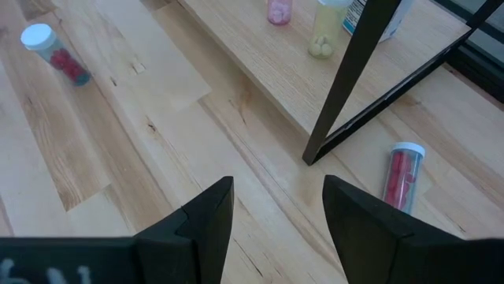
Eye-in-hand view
Question: If a robot asked for the item further left, in the camera's view, chose wrongly, which did it take, the pink-red vial at (408, 152) or the pink vial at (282, 14)?
Answer: the pink-red vial

Question: Panning which way, right or left, would be a mistake if you want the pink-red vial at (408, 152) centred in the shot?
Answer: left

